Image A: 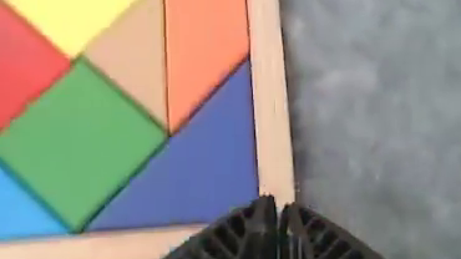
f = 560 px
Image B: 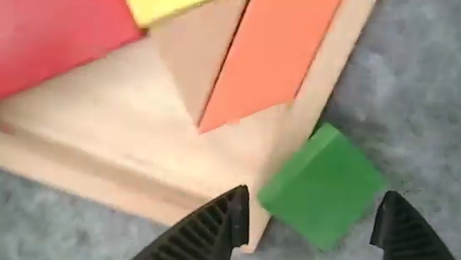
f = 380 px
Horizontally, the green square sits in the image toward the right.
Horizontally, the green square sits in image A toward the left.
